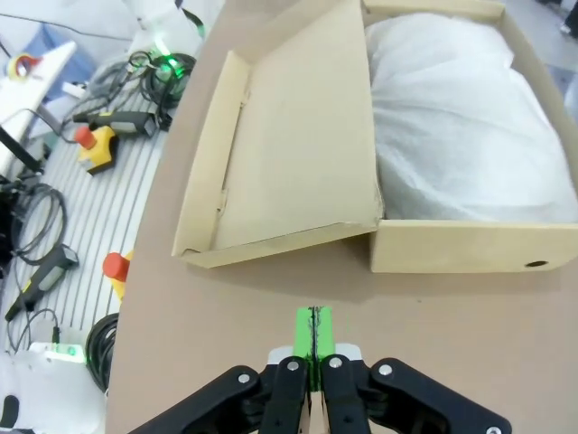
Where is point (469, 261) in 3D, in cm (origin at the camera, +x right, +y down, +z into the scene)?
(16.3, 3.3, 26.2)

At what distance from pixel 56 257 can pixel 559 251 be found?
75.0 centimetres

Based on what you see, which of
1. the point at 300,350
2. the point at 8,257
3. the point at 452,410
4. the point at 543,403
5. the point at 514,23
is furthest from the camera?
the point at 8,257

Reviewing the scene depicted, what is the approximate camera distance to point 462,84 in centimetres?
25.8

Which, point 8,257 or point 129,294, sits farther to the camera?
point 8,257

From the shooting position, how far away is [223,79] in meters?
0.43

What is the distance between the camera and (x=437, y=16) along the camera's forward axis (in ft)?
1.05

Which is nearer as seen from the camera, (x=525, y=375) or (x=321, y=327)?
(x=321, y=327)

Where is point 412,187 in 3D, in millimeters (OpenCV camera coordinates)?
(103, -31, 257)

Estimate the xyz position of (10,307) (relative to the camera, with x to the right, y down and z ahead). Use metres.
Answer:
(-0.634, 0.189, 0.534)

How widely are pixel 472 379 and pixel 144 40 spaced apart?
0.88 meters

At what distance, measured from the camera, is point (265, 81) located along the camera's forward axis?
422 mm

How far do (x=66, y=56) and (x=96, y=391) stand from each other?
98.0 centimetres

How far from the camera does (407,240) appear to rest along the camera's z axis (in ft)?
0.75

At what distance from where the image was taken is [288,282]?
333mm

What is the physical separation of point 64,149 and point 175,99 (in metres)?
0.36

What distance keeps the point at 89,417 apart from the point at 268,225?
0.43 meters

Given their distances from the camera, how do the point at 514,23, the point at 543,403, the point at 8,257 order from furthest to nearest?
the point at 8,257, the point at 514,23, the point at 543,403

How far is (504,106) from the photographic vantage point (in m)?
0.23

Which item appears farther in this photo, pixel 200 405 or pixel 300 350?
pixel 300 350

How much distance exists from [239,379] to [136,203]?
1.836 feet

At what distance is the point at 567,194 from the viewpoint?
18.7 cm

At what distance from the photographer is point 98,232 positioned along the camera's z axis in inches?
22.39
